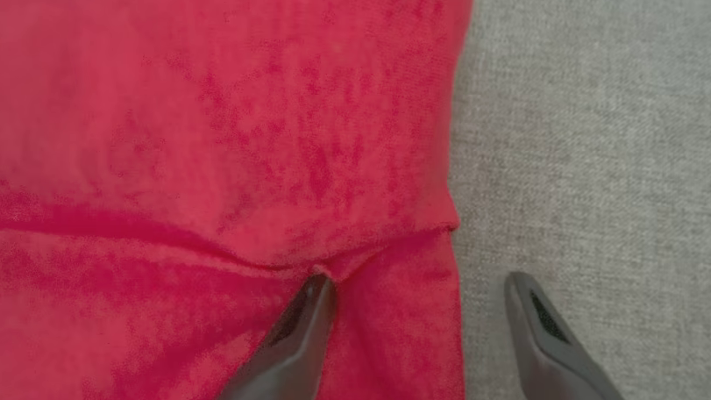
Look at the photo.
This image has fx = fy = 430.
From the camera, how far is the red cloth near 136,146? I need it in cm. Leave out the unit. 12.8
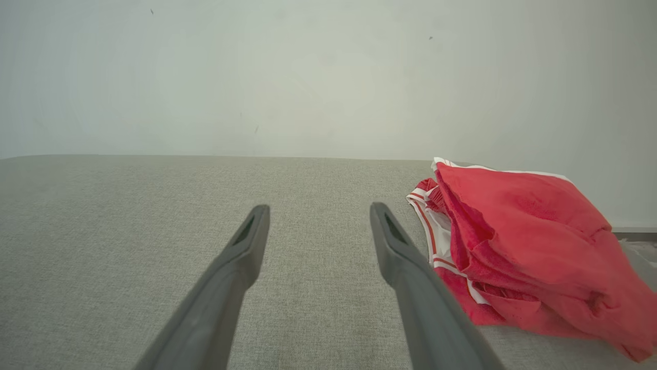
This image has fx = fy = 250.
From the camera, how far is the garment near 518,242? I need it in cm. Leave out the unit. 18.1
